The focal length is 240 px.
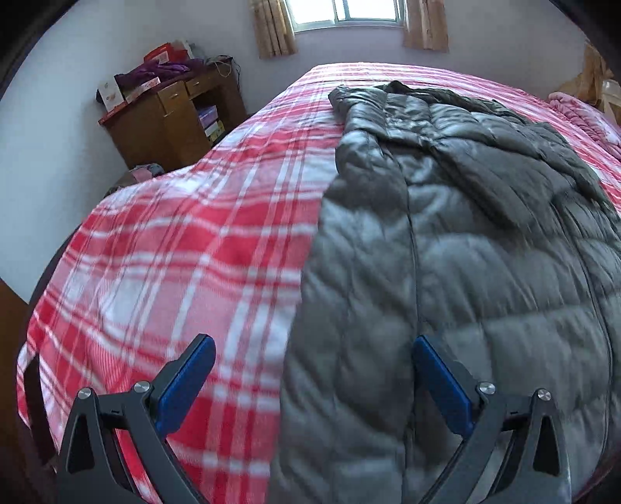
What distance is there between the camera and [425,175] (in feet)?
0.538

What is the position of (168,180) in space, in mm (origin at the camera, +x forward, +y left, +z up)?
(258, 189, 114)

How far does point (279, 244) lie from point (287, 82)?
2269mm

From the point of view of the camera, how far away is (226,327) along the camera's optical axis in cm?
13.0

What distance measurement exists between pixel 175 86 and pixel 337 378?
1.698 metres

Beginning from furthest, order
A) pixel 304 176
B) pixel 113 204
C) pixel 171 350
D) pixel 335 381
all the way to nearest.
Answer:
pixel 113 204 → pixel 304 176 → pixel 171 350 → pixel 335 381

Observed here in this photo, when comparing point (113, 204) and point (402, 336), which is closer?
point (402, 336)

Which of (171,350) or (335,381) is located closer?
(335,381)

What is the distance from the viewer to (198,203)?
20.9cm

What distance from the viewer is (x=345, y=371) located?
0.096 m

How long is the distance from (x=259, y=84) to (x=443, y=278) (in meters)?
2.408

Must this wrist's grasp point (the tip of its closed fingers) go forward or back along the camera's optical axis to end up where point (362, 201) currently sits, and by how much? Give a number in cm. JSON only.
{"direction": "forward", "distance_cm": 2.6}

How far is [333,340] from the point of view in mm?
107

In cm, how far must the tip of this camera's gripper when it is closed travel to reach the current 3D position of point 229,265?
7.3

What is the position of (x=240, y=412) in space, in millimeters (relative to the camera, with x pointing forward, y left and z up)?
(103, 37, -75)

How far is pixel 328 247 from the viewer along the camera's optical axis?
139mm

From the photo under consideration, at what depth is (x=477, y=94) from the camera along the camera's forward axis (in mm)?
439

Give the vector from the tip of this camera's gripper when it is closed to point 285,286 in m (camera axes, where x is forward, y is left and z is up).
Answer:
(0.012, 0.016, 0.023)

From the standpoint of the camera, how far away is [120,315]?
146 millimetres

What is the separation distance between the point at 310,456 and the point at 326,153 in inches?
10.09

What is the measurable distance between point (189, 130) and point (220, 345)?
162.3cm

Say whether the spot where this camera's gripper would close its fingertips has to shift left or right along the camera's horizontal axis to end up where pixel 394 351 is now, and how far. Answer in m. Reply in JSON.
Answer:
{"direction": "right", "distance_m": 0.036}

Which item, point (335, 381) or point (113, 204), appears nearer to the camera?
point (335, 381)

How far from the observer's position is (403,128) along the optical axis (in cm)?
21.2

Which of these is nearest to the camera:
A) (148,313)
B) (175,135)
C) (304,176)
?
(148,313)

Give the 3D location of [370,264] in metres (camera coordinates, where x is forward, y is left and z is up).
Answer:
(0.120, -0.029, 0.001)

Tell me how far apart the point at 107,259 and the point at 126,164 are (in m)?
1.716
